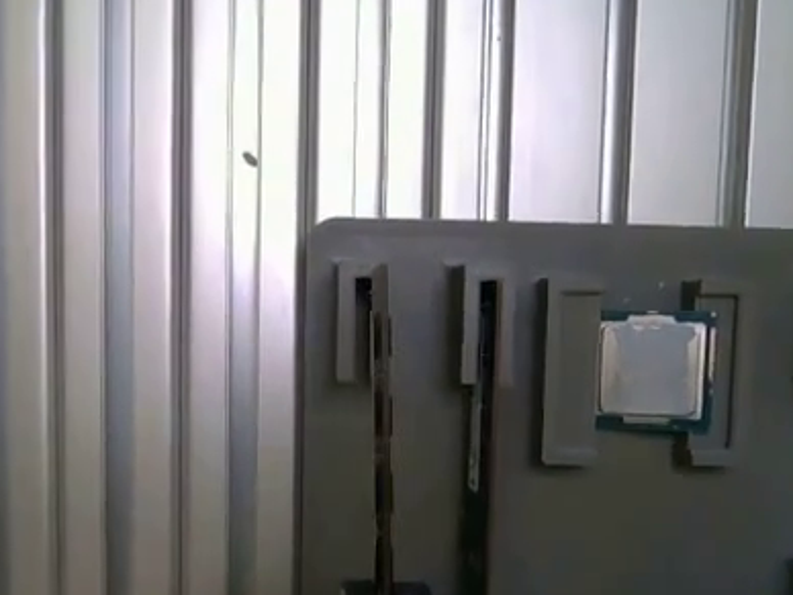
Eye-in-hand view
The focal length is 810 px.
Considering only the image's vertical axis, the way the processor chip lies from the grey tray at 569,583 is up.
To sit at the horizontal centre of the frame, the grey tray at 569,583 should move left.
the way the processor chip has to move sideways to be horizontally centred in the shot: left.
